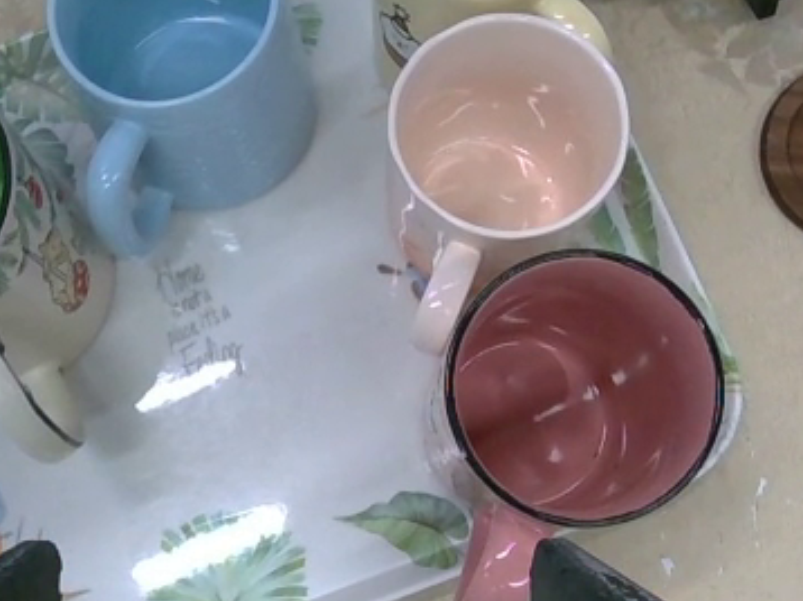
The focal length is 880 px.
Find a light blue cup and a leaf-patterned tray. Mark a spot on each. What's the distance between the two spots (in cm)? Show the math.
Light blue cup: at (167, 12), depth ~ 40.2 cm
Leaf-patterned tray: at (252, 501), depth ~ 38.8 cm
Gap across the image ~ 22.9 cm
Depth gap = 40.2 - 38.8 = 1.4 cm
Distance = sqrt(gap across the image**2 + depth gap**2) = sqrt(22.9**2 + 1.4**2) = 22.9 cm
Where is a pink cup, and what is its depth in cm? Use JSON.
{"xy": [582, 395], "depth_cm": 38.0}
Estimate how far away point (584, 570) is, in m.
0.125
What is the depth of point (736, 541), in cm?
37.9
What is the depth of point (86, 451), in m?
0.395
